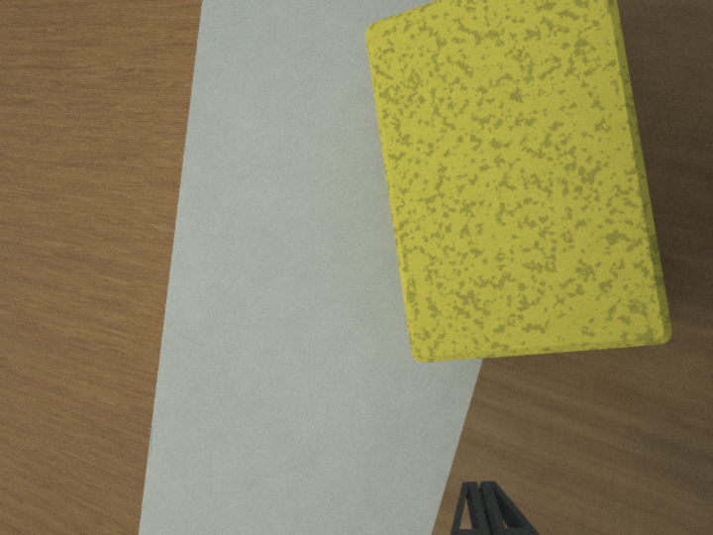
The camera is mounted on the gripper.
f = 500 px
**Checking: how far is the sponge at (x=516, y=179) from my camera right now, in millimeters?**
The sponge at (x=516, y=179) sits about 122 millimeters away.

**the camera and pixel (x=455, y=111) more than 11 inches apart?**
Nope.

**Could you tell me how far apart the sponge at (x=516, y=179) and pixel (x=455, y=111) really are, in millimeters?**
Roughly 24 millimeters in a straight line.

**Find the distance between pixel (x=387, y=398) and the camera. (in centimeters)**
It's 17.8 centimeters away.

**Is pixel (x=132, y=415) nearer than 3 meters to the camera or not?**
Yep.

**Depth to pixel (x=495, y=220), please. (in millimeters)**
Its depth is about 124 millimeters.

